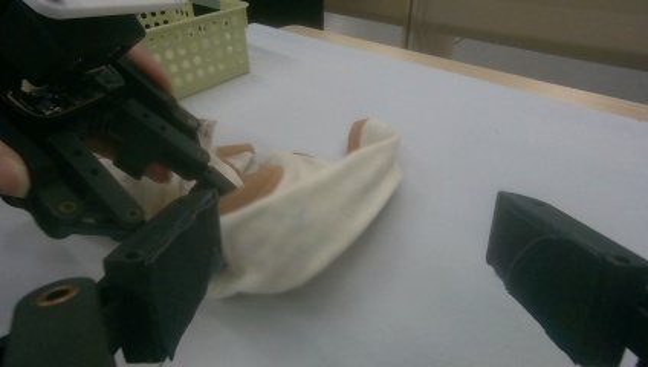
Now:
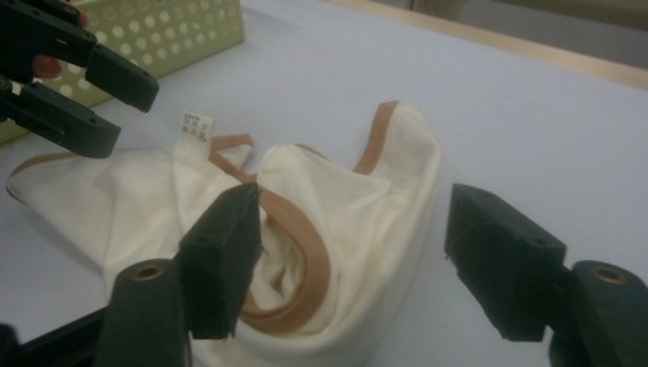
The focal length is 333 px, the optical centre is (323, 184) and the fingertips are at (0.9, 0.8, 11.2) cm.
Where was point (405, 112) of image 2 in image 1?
[373, 125]
